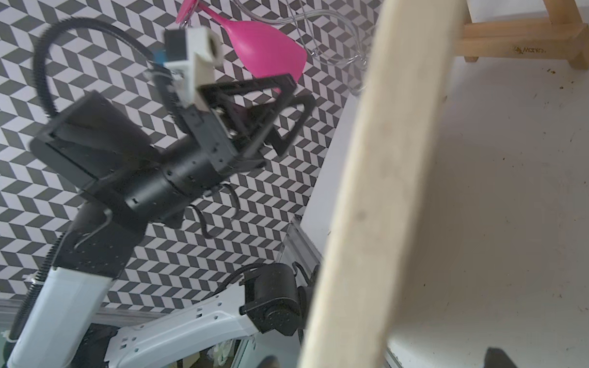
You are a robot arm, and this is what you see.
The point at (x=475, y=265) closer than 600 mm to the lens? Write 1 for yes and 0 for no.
1
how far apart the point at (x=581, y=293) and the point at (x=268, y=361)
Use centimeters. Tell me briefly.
The distance from the point at (x=581, y=293) to the point at (x=268, y=361) is 26.8 cm.
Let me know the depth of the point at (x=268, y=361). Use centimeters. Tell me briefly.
Looking through the camera, the point at (x=268, y=361) is about 9.3 cm away.
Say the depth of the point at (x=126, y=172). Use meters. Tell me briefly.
The point at (x=126, y=172) appears at a camera distance of 0.353 m.
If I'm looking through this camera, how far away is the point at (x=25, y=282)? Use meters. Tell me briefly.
The z-distance from the camera to the point at (x=25, y=282) is 0.669 m.
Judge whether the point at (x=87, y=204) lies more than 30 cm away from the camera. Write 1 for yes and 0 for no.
1
